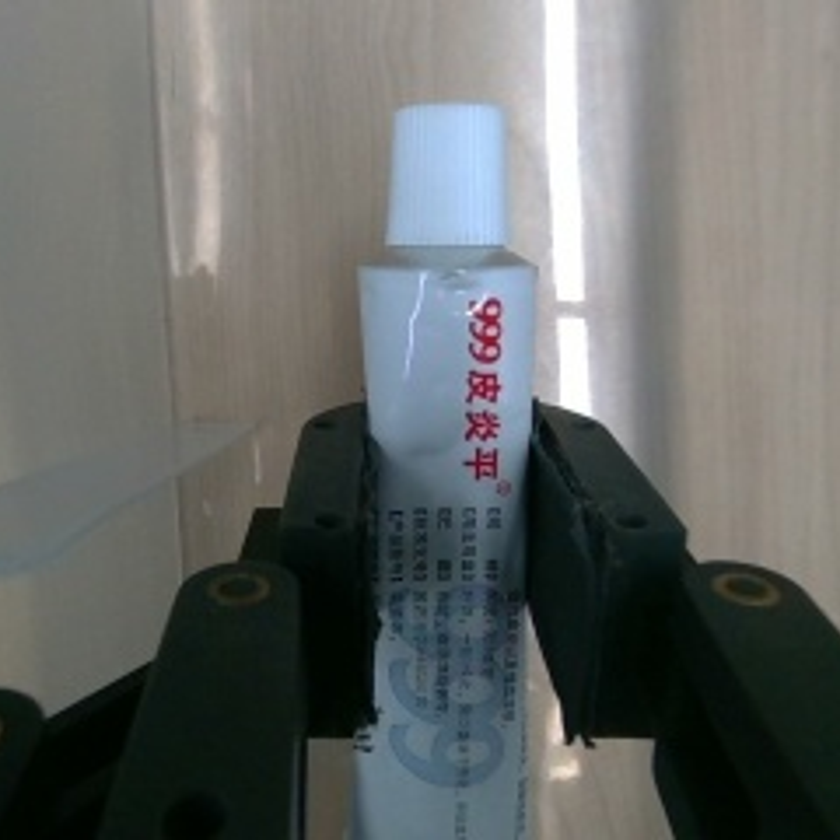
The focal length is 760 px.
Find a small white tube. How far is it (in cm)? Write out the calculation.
Position in the image: (449, 288)
Endpoints: (380, 471), (524, 473)
Span in the image = sqrt((524 - 380)^2 + (473 - 471)^2) = 144 px
Real span: about 1.8 cm
Depth = focal length * real span / span in the image = 760 * 1.8 / 144 = 9.5 cm
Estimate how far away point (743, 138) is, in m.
0.13
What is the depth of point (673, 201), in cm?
13.5
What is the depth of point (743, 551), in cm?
14.3
